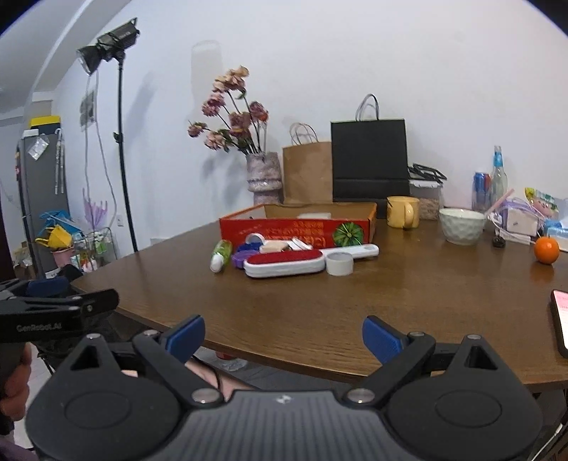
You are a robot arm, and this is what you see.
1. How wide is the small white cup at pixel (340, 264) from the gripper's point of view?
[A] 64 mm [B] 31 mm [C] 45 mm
C
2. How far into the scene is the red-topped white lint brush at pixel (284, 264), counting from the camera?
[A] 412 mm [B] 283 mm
A
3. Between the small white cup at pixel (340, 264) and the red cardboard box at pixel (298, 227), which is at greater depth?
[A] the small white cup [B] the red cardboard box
B
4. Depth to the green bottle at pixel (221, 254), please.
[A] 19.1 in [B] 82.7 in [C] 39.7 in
A
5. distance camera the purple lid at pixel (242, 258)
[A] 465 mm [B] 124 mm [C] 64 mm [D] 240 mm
A
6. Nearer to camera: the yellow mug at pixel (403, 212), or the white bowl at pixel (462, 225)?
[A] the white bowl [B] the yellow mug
A
